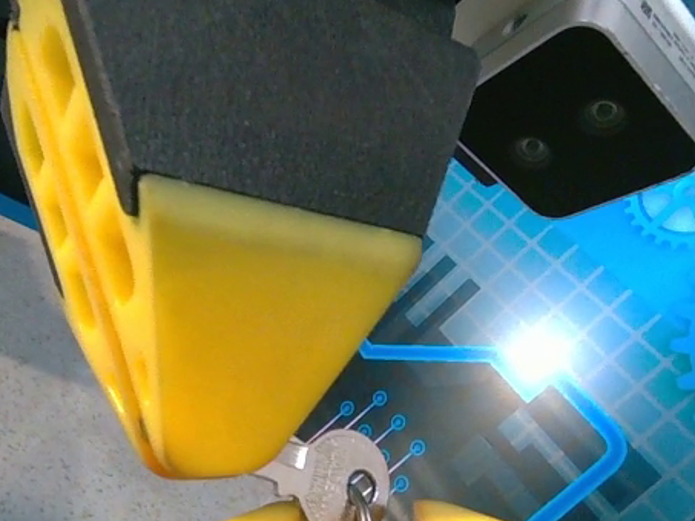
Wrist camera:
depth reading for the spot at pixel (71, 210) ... 0.080 m
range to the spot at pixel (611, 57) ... 0.110 m
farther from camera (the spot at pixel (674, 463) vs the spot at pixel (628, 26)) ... the spot at pixel (674, 463)
